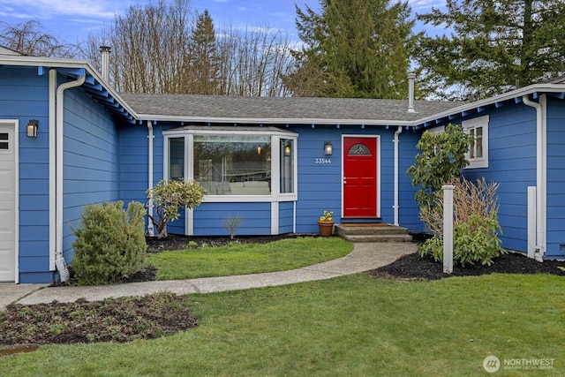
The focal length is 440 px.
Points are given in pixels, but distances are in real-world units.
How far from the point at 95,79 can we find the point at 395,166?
6622mm

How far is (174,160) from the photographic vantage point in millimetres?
9320

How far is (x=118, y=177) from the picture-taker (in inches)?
368

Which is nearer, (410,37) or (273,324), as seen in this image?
(273,324)

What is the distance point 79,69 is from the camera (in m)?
5.09

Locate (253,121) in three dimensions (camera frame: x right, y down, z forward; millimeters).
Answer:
(-599, -1400, 9203)

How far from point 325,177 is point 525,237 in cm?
422

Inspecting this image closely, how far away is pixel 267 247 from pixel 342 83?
15282 mm

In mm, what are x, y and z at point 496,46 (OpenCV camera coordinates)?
(8563, -5685, 17641)

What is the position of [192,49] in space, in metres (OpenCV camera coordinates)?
(-3.64, -5.67, 17.94)

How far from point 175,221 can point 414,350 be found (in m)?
6.92

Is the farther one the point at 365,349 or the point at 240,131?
the point at 240,131

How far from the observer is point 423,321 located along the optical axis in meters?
3.77

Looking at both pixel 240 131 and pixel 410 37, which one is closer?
pixel 240 131

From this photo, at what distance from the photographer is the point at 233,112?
9.73 meters

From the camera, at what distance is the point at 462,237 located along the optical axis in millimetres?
6109

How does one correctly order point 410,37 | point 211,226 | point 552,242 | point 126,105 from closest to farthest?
point 552,242 < point 126,105 < point 211,226 < point 410,37

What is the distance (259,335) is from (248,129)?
6284 millimetres

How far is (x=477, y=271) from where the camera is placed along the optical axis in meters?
5.82

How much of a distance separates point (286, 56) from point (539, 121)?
14074 millimetres

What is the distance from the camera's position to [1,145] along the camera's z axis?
5273 millimetres

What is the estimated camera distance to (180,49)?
701 inches

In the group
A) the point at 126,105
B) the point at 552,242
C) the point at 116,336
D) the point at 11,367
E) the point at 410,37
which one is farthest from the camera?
the point at 410,37
